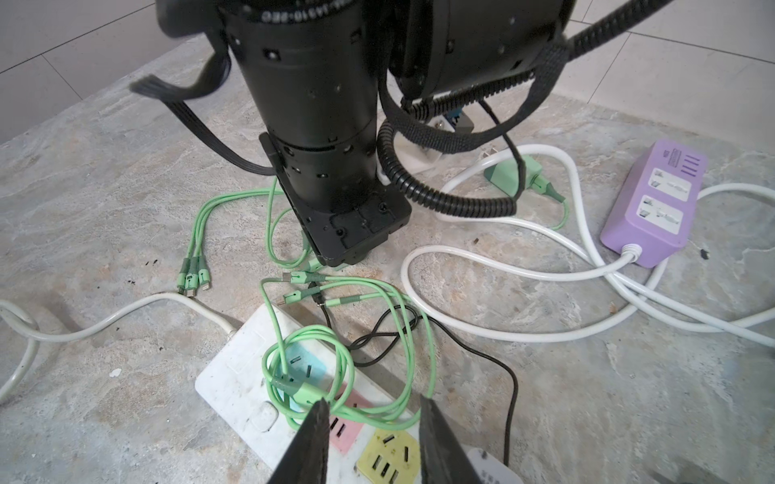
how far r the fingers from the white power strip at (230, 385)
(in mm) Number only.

150

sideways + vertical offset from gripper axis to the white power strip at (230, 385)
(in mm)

102 to the left, then 77 down

